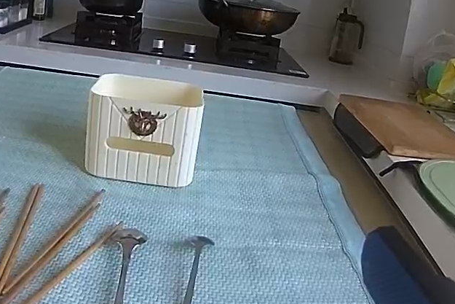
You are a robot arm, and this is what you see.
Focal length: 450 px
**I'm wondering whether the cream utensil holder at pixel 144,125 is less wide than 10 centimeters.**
No.

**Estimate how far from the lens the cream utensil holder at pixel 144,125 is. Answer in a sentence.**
It's 61.8 centimeters away.

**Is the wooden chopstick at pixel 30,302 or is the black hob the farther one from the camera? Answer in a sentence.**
The black hob lies farther out.

